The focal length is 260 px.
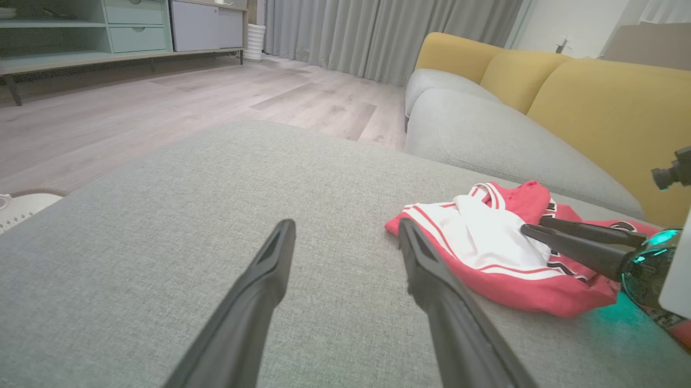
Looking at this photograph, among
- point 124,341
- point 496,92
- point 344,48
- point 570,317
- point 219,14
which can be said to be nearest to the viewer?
point 124,341

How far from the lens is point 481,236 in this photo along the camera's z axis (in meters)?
0.248

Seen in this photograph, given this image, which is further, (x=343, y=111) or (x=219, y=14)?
(x=219, y=14)

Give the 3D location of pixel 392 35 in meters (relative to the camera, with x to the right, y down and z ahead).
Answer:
(0.582, -2.141, 3.232)

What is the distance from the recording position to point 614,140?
0.821m

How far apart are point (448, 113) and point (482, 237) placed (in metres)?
0.814

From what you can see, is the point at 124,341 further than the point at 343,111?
No

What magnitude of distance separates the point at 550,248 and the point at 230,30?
2.920 metres

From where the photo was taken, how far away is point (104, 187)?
272mm

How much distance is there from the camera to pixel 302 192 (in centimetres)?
30.1

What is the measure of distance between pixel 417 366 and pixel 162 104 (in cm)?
178.4

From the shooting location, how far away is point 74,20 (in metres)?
1.296

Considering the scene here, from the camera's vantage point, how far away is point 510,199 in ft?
1.023

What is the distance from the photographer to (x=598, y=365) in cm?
19.0

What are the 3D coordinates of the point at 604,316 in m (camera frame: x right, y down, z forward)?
(0.234, 0.099, 0.226)

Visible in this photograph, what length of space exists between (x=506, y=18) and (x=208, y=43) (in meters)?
3.190

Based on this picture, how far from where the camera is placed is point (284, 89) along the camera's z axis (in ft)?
7.140

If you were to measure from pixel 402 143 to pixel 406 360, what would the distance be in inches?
63.03

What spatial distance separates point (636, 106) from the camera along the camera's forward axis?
0.773 m

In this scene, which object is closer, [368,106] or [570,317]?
[570,317]

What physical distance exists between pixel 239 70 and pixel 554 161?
2.631 m

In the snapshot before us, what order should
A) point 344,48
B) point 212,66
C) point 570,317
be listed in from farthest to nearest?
point 344,48 > point 212,66 > point 570,317

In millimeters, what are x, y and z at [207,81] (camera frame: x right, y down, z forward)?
(-1040, -941, 1940)
